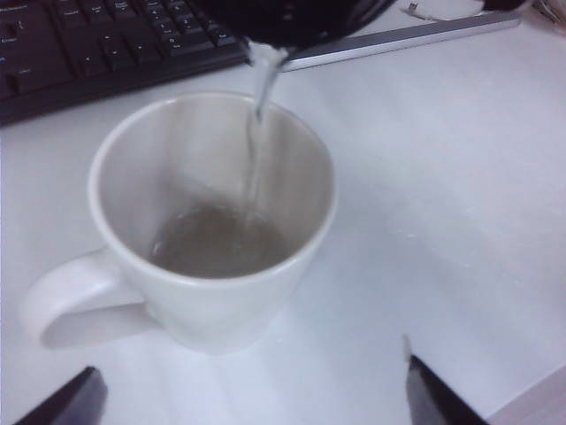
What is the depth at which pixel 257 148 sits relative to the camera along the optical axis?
0.570 ft

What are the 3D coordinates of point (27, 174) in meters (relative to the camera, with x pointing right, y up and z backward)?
(-0.172, 0.025, -0.264)

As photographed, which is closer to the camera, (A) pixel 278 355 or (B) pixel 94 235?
(A) pixel 278 355

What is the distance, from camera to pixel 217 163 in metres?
0.18

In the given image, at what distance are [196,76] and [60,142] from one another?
11.6 centimetres

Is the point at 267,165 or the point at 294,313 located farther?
the point at 294,313

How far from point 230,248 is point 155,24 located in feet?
0.66

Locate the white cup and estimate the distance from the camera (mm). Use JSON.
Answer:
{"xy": [212, 300], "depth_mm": 129}

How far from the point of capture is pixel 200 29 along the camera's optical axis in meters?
0.33

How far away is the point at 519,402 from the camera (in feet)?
0.77

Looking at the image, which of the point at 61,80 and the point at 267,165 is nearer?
the point at 267,165

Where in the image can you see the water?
(256, 133)

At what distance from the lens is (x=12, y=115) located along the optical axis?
0.883 ft

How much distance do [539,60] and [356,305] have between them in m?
0.35

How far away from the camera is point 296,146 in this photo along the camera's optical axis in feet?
0.53

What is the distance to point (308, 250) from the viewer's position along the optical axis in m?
0.13

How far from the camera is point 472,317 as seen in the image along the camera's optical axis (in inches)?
10.19

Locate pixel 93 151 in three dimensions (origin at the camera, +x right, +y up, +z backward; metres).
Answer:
(-0.137, 0.043, -0.281)

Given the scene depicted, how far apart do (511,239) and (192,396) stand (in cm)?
24.2
